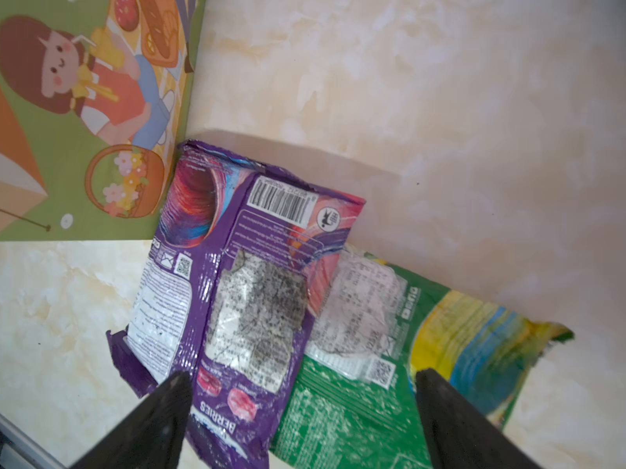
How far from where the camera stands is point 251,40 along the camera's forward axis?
0.172 m

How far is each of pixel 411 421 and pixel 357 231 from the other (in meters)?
0.095

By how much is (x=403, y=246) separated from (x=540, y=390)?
10.1 centimetres

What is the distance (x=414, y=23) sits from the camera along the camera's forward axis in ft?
0.500

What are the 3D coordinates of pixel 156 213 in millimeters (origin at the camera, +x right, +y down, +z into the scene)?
(-107, -13, 174)

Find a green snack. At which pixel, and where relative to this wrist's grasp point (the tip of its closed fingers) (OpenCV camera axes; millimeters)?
(355, 406), offset (27, 30, 39)

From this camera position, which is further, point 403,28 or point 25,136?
point 403,28

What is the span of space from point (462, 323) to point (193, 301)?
0.458 feet

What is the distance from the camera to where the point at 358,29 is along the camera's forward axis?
0.159 m

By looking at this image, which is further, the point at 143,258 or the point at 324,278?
the point at 143,258

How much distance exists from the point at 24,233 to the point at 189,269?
0.232 ft

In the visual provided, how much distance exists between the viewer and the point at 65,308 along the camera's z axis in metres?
0.213

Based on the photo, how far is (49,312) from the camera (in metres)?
0.217

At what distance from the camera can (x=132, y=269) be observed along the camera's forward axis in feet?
0.648

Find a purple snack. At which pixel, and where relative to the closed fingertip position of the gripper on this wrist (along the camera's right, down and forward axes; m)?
(237, 283), offset (-0.035, -0.027, 0.042)

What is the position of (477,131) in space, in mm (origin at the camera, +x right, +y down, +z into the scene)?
(89, -53, 148)

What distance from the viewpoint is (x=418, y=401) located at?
95 mm

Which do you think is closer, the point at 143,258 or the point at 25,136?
the point at 25,136

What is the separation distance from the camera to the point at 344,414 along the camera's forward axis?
0.134 meters
